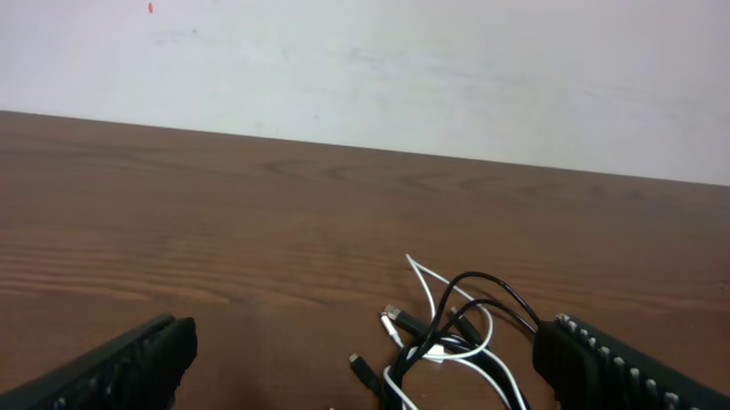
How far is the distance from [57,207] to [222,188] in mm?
156

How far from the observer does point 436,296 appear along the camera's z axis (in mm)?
343

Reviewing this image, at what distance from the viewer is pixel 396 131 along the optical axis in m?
0.593

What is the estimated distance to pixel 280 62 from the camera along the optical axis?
51.9cm

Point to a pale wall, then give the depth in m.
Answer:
[365, 68], 0.538 m

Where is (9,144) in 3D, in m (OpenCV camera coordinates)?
(-0.431, -0.074, 0.441)

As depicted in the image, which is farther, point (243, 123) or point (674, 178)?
point (674, 178)

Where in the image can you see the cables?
[457,335]

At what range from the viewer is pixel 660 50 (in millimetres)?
574

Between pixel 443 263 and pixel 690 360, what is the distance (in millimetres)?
233

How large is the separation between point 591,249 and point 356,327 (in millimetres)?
333

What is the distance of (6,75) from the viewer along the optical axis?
489 millimetres

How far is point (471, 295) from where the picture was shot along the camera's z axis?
0.352 meters

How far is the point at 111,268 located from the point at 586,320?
430 mm

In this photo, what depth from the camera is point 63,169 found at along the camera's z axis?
16.39 inches

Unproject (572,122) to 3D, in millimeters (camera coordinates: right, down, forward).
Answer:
(342, -140, 619)

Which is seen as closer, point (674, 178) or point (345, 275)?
point (345, 275)

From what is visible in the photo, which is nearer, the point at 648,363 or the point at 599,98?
the point at 648,363

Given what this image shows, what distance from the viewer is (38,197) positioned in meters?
0.367
